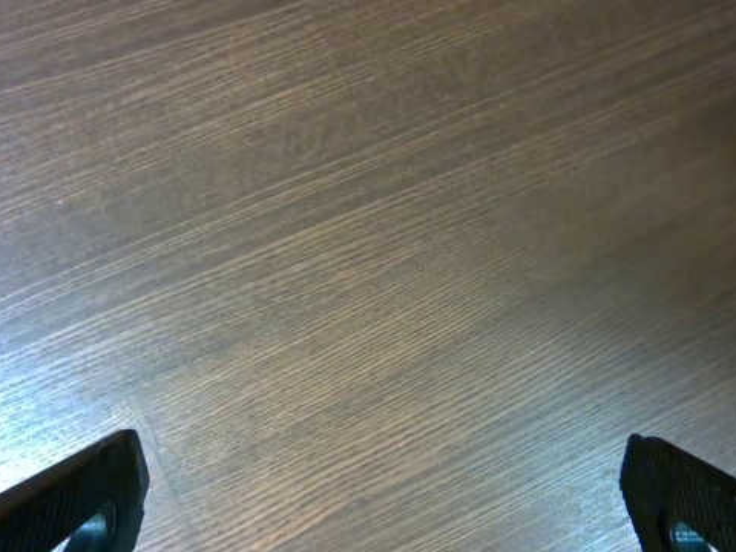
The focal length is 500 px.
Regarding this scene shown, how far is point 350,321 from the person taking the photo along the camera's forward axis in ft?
0.870

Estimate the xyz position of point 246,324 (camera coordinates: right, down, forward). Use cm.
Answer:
(-6.2, 2.5, 26.1)

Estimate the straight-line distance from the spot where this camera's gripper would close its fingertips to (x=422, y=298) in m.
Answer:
0.177

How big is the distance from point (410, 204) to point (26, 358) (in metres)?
0.207

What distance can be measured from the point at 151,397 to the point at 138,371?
14 millimetres

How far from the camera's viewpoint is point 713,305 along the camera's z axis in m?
0.281

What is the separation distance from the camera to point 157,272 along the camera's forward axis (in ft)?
0.854

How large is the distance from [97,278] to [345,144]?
0.475ft

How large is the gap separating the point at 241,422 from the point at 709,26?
14.29 inches

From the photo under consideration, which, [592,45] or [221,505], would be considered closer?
[221,505]

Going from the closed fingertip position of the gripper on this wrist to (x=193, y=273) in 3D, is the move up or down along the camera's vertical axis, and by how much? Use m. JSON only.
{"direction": "up", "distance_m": 0.036}

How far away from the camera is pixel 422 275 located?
10.63 inches

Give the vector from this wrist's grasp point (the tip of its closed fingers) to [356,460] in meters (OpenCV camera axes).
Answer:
(-0.011, 0.062, 0.165)

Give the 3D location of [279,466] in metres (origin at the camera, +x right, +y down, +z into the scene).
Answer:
(-0.045, 0.097, 0.257)

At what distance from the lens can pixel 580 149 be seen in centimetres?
28.2

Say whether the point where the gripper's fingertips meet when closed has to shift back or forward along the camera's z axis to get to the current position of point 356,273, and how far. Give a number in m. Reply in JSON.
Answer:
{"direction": "forward", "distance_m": 0.173}

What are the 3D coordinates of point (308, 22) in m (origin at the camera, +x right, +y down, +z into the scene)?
(-0.032, -0.141, 0.276)

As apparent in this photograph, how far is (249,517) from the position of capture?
0.833 ft

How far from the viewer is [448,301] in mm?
270

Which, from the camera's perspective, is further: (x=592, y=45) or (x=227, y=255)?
(x=592, y=45)

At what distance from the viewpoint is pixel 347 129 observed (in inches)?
10.76

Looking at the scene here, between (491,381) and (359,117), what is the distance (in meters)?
0.162

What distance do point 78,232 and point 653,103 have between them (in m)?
0.330

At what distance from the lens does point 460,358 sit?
10.54 inches
